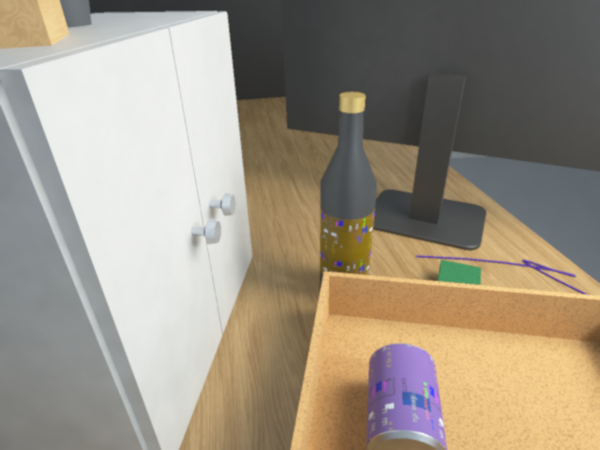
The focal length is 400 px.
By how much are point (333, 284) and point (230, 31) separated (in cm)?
127.1

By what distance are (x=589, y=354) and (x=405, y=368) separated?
281 millimetres

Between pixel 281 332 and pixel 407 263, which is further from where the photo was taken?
pixel 407 263

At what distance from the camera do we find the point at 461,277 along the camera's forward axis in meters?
0.61

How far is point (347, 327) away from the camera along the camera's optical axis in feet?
1.85

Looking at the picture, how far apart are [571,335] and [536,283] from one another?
0.12 metres

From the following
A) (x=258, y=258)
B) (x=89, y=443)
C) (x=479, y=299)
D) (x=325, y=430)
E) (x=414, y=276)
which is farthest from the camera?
(x=258, y=258)

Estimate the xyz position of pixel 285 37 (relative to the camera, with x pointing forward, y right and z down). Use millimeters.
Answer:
(752, -27, -352)

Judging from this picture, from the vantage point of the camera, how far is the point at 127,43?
0.29 meters

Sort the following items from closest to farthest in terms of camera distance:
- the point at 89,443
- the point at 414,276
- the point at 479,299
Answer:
1. the point at 89,443
2. the point at 479,299
3. the point at 414,276

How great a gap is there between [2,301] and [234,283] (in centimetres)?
34.1

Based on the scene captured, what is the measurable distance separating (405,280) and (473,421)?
177 mm

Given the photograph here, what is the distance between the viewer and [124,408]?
34.1 centimetres

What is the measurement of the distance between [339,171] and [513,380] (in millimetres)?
330

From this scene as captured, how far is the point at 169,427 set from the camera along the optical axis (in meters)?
0.40

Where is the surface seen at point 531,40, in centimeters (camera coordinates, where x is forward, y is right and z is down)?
(59.4, 34.2, -27.3)

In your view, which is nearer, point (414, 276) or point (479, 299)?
point (479, 299)

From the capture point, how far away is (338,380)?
19.30 inches

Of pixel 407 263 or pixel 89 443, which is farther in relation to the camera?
pixel 407 263

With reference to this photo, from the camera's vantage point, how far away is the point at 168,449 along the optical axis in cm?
39.6

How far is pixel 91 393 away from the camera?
33.5 centimetres

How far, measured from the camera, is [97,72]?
25.8cm

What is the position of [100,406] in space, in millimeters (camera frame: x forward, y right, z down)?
(344, -171, 155)
